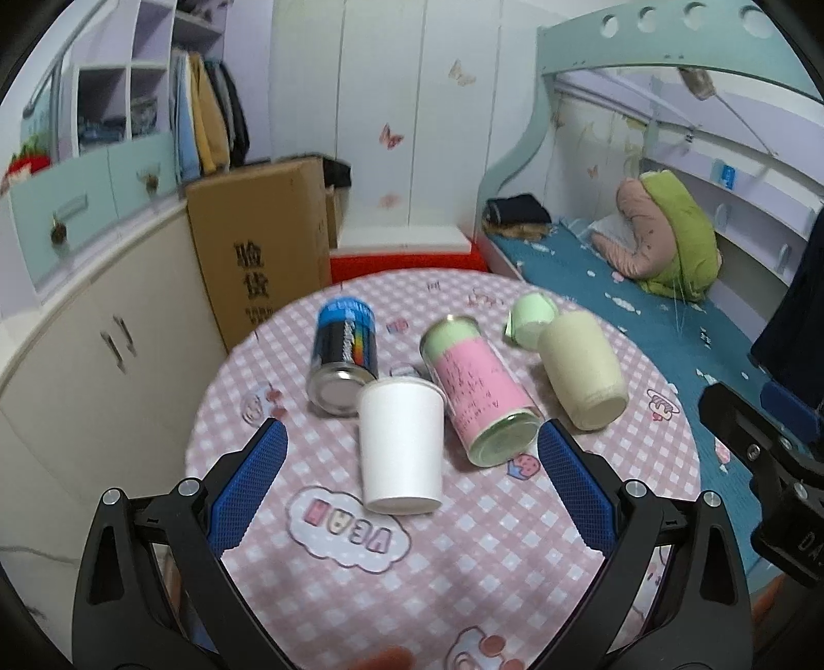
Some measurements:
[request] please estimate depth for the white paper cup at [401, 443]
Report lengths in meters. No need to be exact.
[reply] about 0.20 m
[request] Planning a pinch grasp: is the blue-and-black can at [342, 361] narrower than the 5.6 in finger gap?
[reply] yep
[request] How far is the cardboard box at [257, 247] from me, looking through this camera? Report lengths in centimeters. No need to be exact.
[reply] about 93 cm
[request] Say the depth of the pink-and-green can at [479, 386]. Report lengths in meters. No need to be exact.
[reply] about 0.24 m
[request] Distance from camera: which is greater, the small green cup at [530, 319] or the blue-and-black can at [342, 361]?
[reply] the small green cup
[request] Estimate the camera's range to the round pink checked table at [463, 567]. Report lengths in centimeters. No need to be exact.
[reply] about 18 cm
